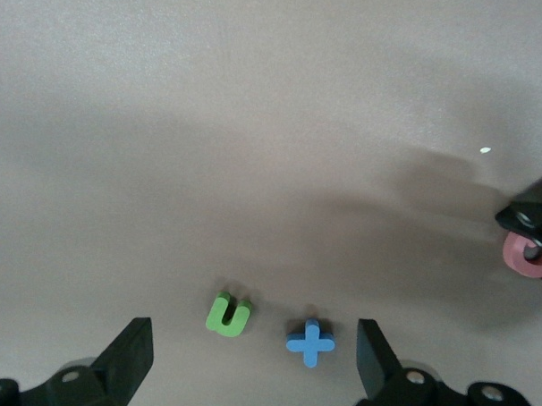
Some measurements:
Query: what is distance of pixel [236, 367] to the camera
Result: 22.8 cm
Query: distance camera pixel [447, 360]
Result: 21.7 cm
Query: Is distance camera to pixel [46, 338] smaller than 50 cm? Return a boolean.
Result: True
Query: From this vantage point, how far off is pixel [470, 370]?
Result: 21.8 cm
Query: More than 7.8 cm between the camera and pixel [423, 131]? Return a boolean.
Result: True
